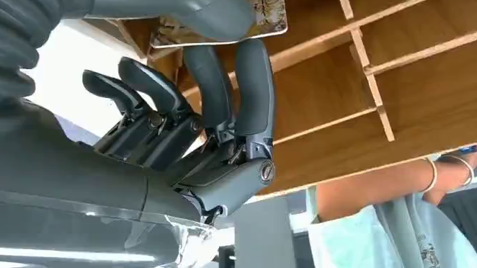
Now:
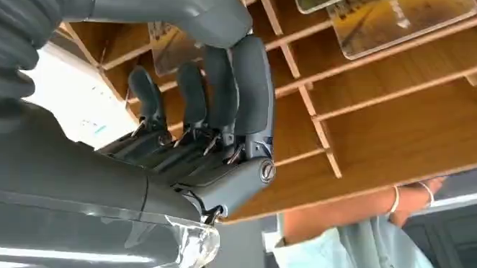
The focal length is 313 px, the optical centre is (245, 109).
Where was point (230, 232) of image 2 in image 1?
[257, 210]
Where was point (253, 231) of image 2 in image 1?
[281, 210]
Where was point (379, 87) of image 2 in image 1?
[450, 27]
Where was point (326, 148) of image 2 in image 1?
[379, 106]
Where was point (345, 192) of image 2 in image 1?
[402, 156]
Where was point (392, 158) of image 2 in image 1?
[458, 115]
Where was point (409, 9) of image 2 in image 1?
out of view
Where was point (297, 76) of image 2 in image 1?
[350, 17]
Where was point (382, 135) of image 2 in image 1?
[445, 91]
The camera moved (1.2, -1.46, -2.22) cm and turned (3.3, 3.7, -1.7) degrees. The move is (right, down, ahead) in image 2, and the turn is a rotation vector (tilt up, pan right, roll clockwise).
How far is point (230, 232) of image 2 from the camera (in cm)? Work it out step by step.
Match in image 1: (257, 210)
Lens distortion: small
With the camera's turn undone = (257, 210) rotated by (-3.3, -3.7, 1.7) degrees = (233, 230)
Parallax in x = 233 - 230 = 3 px, too small to triangulate
Depth: about 111.5 cm
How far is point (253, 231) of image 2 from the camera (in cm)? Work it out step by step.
Match in image 1: (281, 210)
Lens distortion: small
With the camera's turn undone = (281, 210) rotated by (-3.3, -3.7, 1.7) degrees = (258, 230)
Parallax in x = 258 - 253 = 5 px, too small to triangulate
Depth: about 112.1 cm
